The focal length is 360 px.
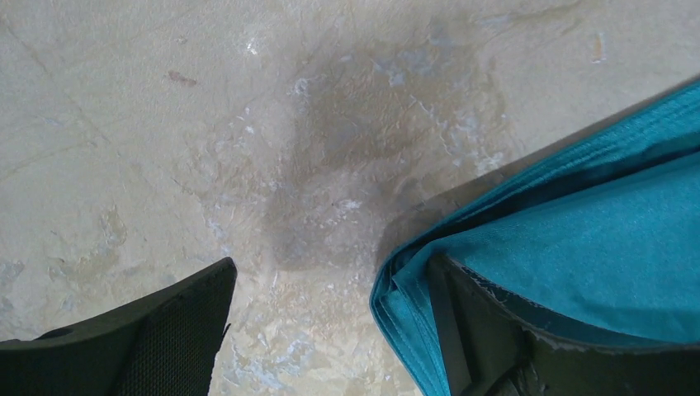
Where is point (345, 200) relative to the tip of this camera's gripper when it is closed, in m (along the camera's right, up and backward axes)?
(0.003, 0.026, -0.008)

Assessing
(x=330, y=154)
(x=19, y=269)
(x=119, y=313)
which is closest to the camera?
(x=119, y=313)

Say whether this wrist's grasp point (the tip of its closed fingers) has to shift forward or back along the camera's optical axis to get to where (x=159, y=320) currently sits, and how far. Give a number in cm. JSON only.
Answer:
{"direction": "back", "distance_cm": 6.0}

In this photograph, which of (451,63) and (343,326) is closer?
(451,63)

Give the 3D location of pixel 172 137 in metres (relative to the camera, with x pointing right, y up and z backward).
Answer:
(-0.082, 0.029, -0.158)

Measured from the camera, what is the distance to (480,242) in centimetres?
14.9

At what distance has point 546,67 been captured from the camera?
0.125 m

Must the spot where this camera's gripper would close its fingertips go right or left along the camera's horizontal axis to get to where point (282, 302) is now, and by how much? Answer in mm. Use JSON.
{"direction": "left", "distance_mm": 30}

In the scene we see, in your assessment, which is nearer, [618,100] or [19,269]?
[618,100]

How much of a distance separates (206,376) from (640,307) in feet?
0.574

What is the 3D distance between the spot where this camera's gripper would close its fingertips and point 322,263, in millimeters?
25

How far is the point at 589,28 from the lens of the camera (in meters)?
0.118

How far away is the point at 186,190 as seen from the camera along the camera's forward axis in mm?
167

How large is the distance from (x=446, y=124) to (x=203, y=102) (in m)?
0.101

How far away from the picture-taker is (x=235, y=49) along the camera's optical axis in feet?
0.455

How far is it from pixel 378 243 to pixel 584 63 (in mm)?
105

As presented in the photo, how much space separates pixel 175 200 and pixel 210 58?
7.0 centimetres

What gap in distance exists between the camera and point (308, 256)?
0.561 feet

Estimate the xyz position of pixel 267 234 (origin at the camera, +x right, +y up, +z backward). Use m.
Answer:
(-0.042, -0.016, -0.170)

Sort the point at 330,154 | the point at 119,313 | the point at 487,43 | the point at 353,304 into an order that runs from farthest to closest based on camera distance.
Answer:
1. the point at 353,304
2. the point at 330,154
3. the point at 487,43
4. the point at 119,313

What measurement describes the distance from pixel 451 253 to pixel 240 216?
9.8 cm

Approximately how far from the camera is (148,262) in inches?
7.41

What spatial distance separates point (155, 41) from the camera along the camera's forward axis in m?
0.142

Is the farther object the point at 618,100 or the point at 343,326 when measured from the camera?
the point at 343,326

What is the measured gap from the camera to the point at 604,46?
120 mm

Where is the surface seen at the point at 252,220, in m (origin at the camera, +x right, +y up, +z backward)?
(-0.049, -0.009, -0.168)

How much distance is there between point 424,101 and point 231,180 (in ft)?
0.300
